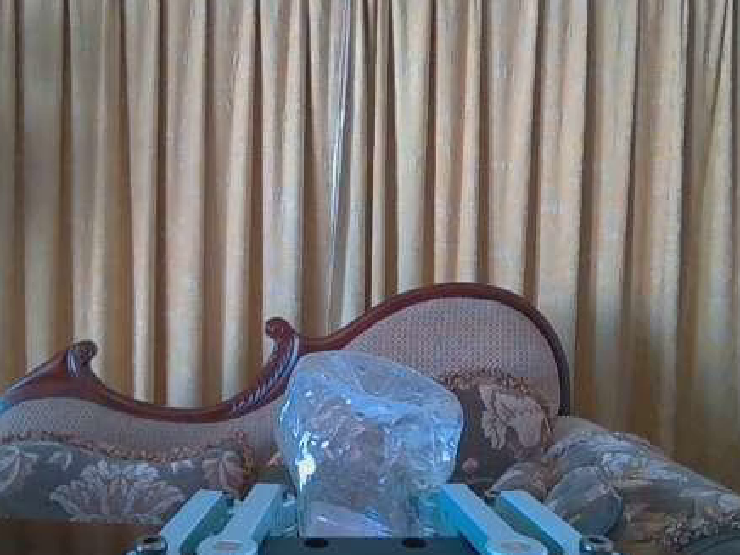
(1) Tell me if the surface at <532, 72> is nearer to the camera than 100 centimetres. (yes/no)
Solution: no
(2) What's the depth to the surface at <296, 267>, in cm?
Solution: The depth is 236.0 centimetres.
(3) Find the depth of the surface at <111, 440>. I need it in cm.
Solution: It's roughly 170.3 centimetres from the lens.
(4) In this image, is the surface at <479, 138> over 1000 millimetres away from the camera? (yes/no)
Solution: yes
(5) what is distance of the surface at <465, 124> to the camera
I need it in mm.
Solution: About 2463 millimetres from the camera.
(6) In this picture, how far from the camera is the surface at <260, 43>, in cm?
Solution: The depth is 240.7 centimetres.
